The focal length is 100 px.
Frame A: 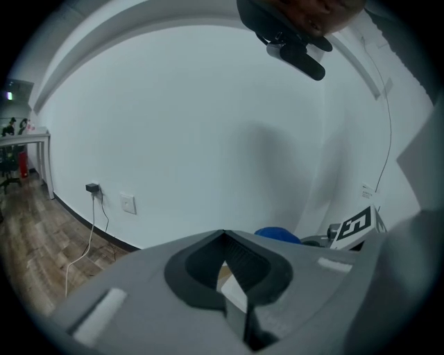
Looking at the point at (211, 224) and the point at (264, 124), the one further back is the point at (211, 224).
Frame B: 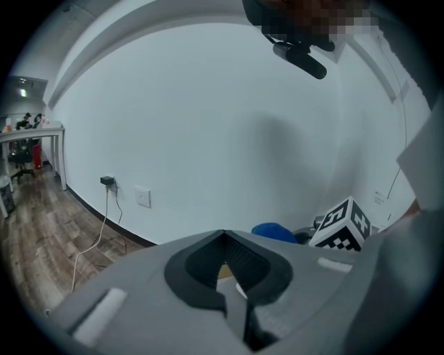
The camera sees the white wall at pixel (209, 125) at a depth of 340 mm.
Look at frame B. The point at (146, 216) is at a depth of 435 mm.
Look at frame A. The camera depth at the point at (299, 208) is 432 mm.
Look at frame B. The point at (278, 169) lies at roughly 365 mm from the camera.
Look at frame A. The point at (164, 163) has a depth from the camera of 351 mm.
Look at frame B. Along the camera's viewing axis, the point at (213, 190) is 392 mm out.
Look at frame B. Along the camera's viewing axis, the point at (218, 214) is 414 mm out.
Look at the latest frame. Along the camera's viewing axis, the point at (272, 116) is 320 mm out.
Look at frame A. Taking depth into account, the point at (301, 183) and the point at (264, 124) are 305 mm apart.
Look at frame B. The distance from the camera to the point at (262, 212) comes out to 406 mm.
